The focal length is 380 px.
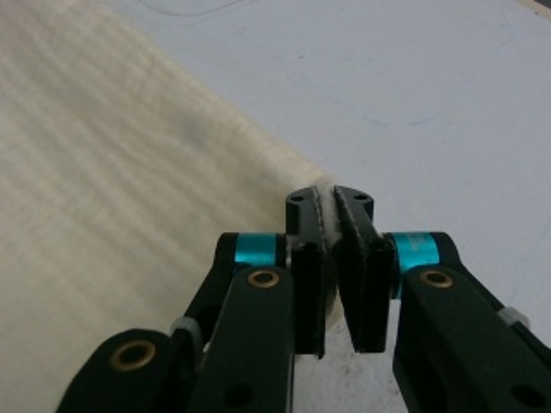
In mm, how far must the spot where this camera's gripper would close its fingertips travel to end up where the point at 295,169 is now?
19

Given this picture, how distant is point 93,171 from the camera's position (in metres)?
0.139

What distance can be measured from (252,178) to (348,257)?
0.148ft

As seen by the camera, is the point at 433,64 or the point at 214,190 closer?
the point at 214,190

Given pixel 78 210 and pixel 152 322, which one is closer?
pixel 152 322

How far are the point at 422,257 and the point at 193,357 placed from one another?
48mm

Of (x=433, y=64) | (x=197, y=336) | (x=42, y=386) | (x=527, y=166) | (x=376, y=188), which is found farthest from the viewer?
(x=433, y=64)

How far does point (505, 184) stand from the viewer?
0.566 feet

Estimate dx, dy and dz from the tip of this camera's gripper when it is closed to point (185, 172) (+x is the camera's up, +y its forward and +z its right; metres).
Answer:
(0.018, 0.015, -0.043)

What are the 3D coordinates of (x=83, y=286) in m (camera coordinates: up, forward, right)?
(-0.026, 0.123, -0.062)

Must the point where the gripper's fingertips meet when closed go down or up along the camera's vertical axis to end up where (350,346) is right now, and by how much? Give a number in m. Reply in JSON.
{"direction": "down", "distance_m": 0.040}

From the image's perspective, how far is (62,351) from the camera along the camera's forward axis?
112mm

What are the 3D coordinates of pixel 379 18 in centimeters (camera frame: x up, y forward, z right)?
(12.1, 23.6, 6.7)

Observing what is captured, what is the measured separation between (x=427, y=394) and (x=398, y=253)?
26 millimetres

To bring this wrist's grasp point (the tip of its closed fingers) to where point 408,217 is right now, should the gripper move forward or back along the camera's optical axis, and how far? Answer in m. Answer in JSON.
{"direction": "forward", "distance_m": 0.043}

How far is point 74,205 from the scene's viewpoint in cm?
13.9

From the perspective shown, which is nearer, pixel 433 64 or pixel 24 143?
pixel 24 143

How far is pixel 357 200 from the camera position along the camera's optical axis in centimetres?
9.5

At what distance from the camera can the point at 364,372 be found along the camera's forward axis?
120 millimetres

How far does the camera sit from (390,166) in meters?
0.169

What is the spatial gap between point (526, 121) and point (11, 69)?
259 millimetres

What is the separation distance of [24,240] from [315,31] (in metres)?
0.181

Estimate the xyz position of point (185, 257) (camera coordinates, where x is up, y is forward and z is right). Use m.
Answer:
(-0.016, 0.119, -0.028)

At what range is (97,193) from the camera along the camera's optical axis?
0.132 meters

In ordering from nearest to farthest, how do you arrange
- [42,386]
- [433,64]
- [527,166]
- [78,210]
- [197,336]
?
[197,336] < [42,386] < [78,210] < [527,166] < [433,64]

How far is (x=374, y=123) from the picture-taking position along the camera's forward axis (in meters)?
0.183

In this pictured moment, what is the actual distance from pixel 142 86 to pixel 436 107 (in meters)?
0.146
